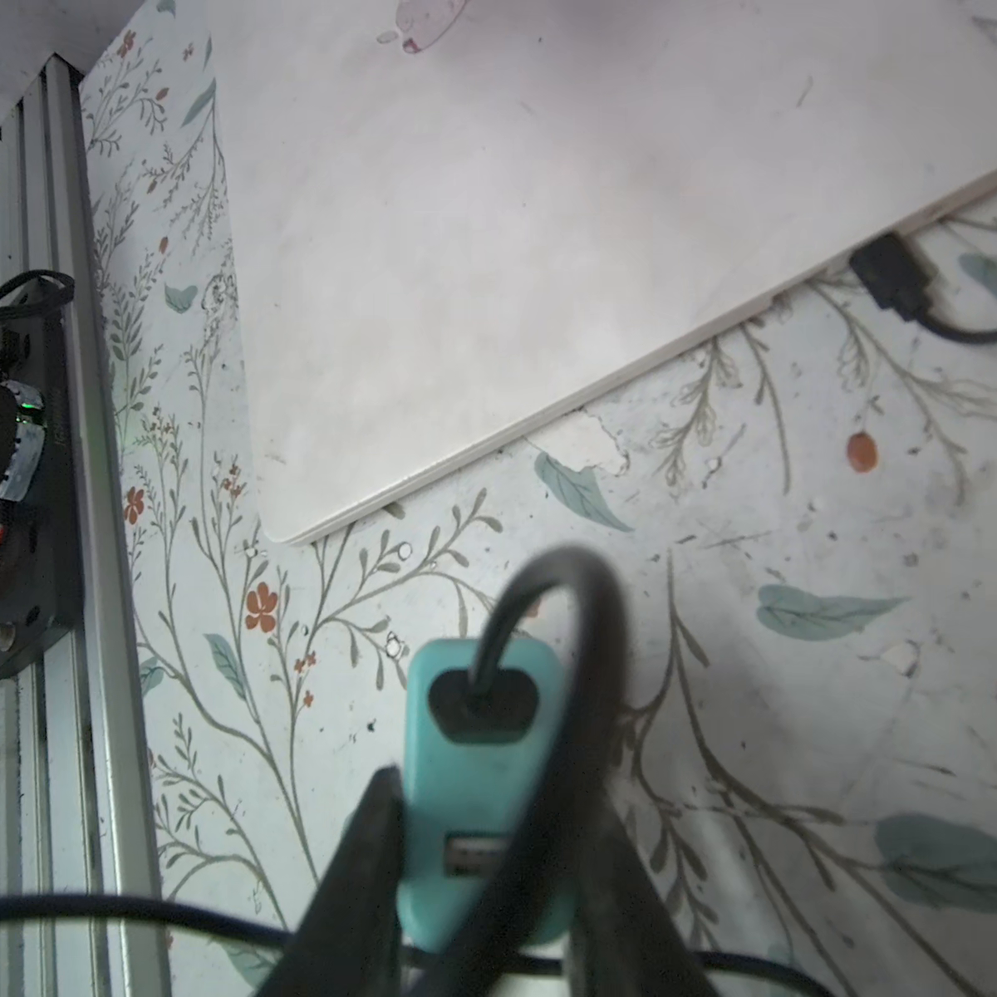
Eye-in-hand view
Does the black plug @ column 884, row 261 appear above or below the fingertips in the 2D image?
Above.
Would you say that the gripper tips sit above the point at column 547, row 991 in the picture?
Yes.
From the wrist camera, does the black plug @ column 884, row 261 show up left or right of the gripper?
Right.
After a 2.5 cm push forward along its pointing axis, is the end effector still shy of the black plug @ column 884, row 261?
Yes.
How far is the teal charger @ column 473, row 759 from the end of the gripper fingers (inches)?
Around 0.7 in.
